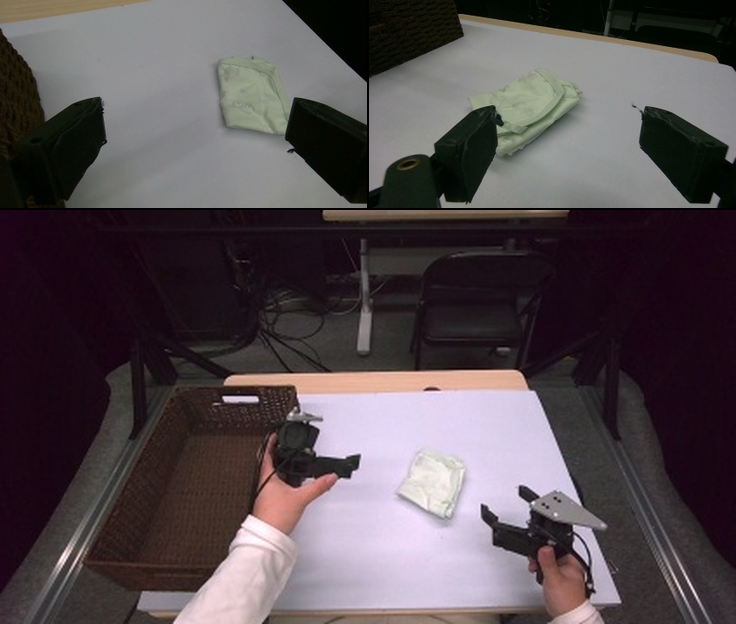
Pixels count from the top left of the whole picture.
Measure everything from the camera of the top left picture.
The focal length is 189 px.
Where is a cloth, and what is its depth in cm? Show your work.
Location: (251, 94)
Edge pixels: (219, 97), (284, 94)
Size in pixels = sqrt((284 - 219)^2 + (97 - 94)^2) = 65 px
Real size: about 10.9 cm
Depth = focal length * real size / size in pixels = 189 * 10.9 / 65 = 31.7 cm
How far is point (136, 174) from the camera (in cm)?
22.4
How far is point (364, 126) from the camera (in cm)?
6.5
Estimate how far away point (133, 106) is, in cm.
26.2
